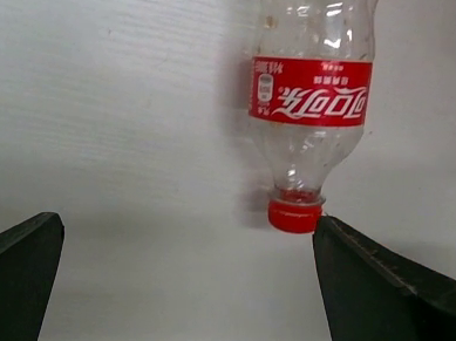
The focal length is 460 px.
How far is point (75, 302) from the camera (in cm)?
26.7
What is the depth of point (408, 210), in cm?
32.1
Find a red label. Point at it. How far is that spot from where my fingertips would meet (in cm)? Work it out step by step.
Where the fingertips would meet: at (185, 225), depth ≈ 14.9 cm
Red label: at (295, 91), depth ≈ 21.5 cm
Ahead = object depth − fingertip depth = 21.5 − 14.9 = 6.6 cm
Right of the fingertips ≈ 4.9 cm
Down from the fingertips ≈ -5.5 cm
Straight-line distance = √(ahead² + right² + down²) = √(6.6² + 4.9² + (-5.5)²) = 9.9 cm
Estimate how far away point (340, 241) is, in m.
0.121
